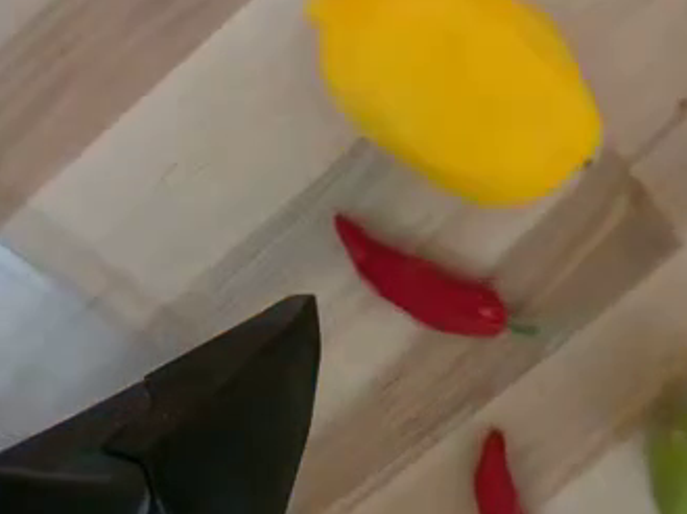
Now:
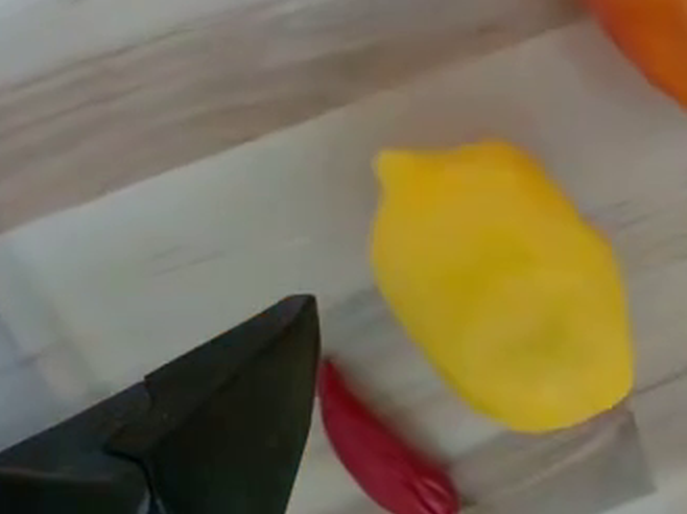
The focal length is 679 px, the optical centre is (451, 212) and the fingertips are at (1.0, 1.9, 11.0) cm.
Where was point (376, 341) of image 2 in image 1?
[381, 187]
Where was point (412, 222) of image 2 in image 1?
[353, 41]
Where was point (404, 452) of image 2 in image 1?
[444, 279]
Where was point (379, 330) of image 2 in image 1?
[379, 174]
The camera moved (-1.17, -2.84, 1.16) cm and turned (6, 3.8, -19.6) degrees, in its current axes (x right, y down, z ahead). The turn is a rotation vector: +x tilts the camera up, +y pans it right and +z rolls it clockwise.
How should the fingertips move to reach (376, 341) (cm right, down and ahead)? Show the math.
Match in image 1: (381, 187)
Lens distortion: small
Corrected for the turn = (381, 187) rotated by (-6, -3.8, 19.6) degrees = (336, 227)
Disparity in y = 227 - 341 = -114 px
Pixels from centre = 227 - 212 = 15 px
Depth = (focal length · move down - pixels from centre · move ahead) / disparity = (679 · (-2.84) - 15 · 1.16) / (-114) = (-1928.36 - 17.4) / (-114) = -1945.76 / (-114) = 17.1 cm
Right of the camera = (x - centre x) · depth / focal length = (376 - 451) · 17.1 / 679 = -1.9 cm
Down from the camera = (y - centre y) · depth / focal length = (341 - 212) · 17.1 / 679 = 3.2 cm
From the fingertips = (right, down, depth) - fingertips = (-1.9, 3.2, 17.1) - (1.0, 1.9, 11.0) = (-2.9, 1.3, 6.1) cm
Between the fingers? no
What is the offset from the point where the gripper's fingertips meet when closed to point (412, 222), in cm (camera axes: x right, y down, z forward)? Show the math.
Match in image 1: (353, 41)
Lens distortion: small
Corrected for the turn = (353, 41) rotated by (-6, -3.8, 19.6) degrees = (361, 82)
Disparity in y = 82 - 222 = -140 px
Pixels from centre = 82 - 212 = -130 px
Depth = (focal length · move down - pixels from centre · move ahead) / disparity = (679 · (-2.84) - (-130) · 1.16) / (-140) = (-1928.36 - (-150.8)) / (-140) = -1777.56 / (-140) = 12.7 cm
Right of the camera = (x - centre x) · depth / focal length = (412 - 451) · 12.7 / 679 = -0.7 cm
Down from the camera = (y - centre y) · depth / focal length = (222 - 212) · 12.7 / 679 = 0.2 cm
From the fingertips = (right, down, depth) - fingertips = (-0.7, 0.2, 12.7) - (1.0, 1.9, 11.0) = (-1.7, -1.7, 1.7) cm
Between the fingers? no
